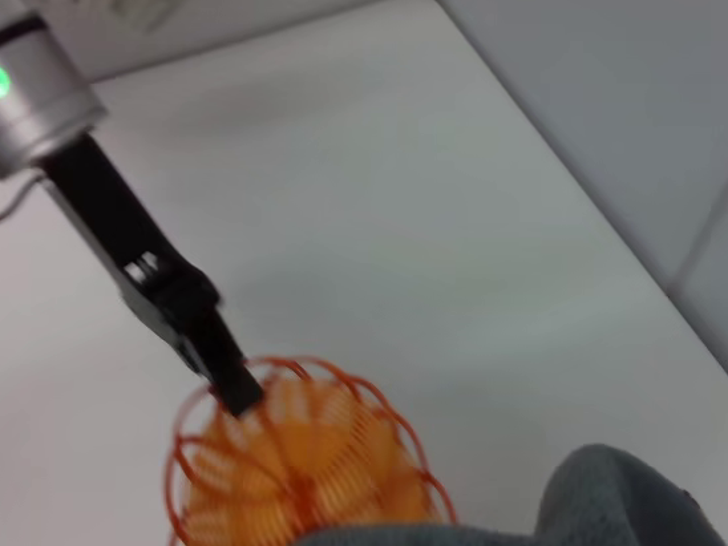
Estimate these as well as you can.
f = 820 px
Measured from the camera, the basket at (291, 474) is 0.389 meters away.
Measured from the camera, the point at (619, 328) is 0.556 meters away.
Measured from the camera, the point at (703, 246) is 0.543 meters away.
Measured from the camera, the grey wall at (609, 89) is 0.567 meters away.
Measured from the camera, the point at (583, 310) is 0.561 meters away.
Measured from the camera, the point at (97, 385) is 0.532 meters away.
